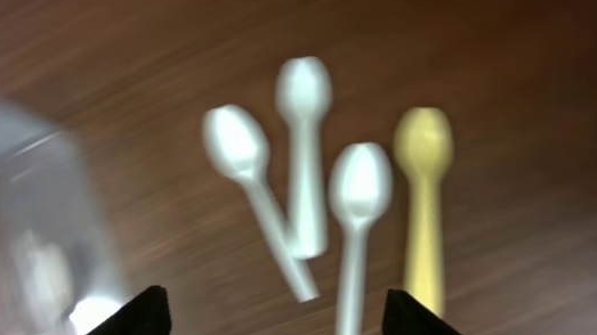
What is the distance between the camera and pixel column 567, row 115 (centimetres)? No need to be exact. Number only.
30
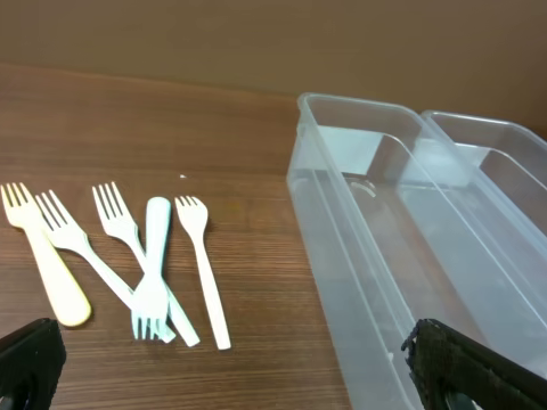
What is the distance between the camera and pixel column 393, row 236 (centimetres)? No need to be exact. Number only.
39
